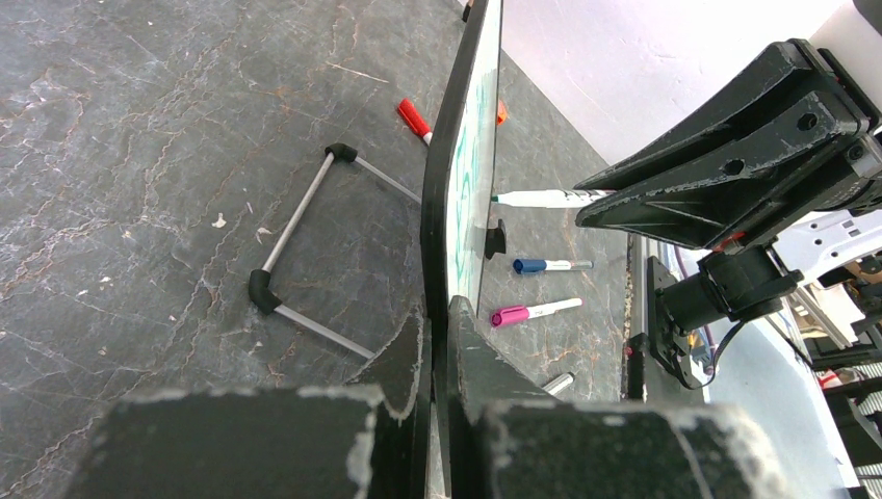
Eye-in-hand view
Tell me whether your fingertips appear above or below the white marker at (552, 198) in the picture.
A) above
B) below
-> B) below
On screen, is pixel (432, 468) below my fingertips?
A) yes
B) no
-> A) yes
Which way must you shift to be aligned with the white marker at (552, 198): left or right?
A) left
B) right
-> B) right
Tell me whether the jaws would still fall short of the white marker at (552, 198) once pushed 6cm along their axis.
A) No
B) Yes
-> B) Yes
